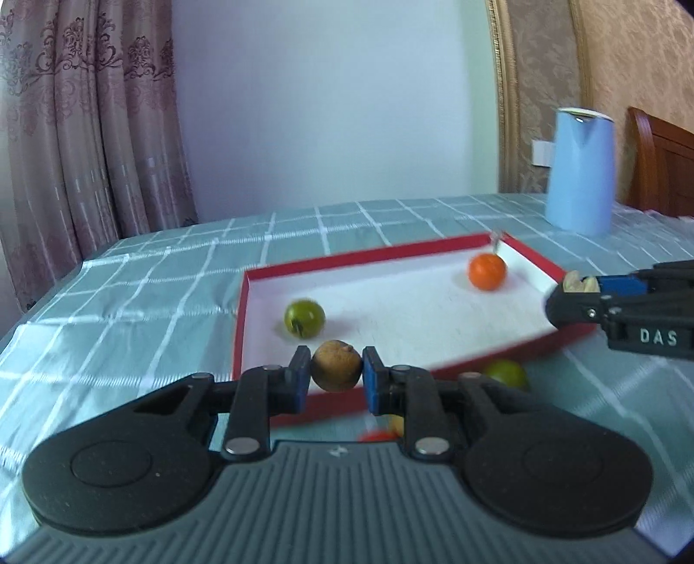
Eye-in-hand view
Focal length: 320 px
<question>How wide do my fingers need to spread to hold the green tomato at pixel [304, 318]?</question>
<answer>3.5 cm.</answer>
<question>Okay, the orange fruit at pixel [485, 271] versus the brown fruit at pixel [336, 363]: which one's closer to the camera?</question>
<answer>The brown fruit.</answer>
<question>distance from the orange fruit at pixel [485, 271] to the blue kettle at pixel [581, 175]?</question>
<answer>36.3 cm.</answer>
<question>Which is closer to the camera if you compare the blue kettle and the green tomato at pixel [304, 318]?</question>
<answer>The green tomato.</answer>
